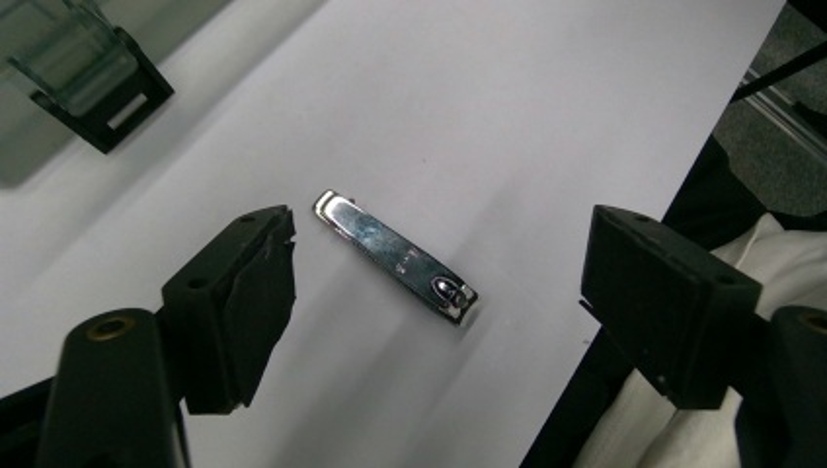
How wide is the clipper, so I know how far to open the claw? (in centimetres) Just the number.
1.2

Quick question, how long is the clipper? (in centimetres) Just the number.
5.7

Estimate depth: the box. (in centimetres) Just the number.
10.3

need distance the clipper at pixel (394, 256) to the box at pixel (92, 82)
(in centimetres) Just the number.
8.8

